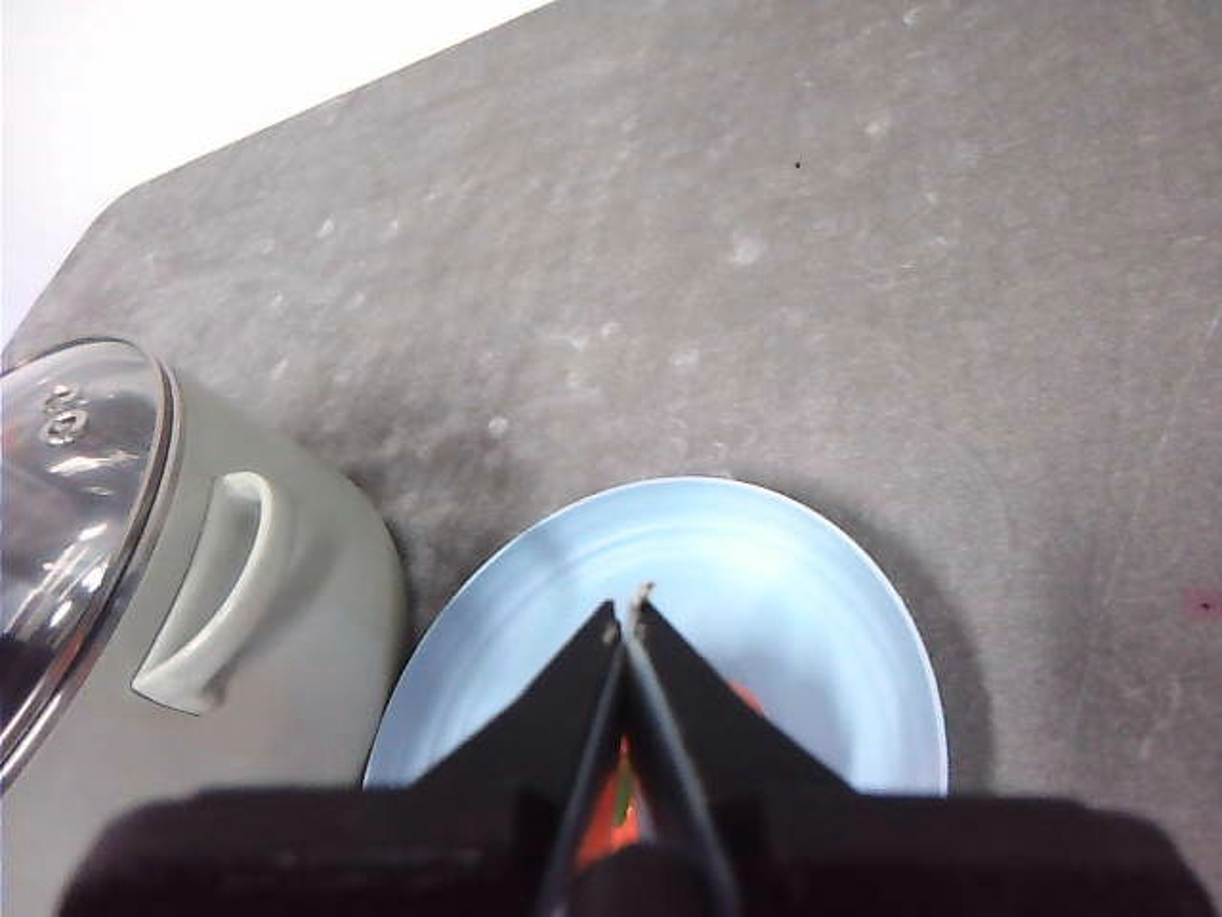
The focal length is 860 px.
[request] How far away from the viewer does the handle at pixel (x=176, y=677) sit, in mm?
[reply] Somewhere near 243 millimeters.
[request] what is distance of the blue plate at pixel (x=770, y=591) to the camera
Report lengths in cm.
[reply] It's about 29.9 centimeters away.
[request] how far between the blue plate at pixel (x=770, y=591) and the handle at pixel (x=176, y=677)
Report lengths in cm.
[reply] approx 18.6 centimeters
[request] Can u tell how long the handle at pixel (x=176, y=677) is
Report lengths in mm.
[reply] Roughly 70 millimeters.
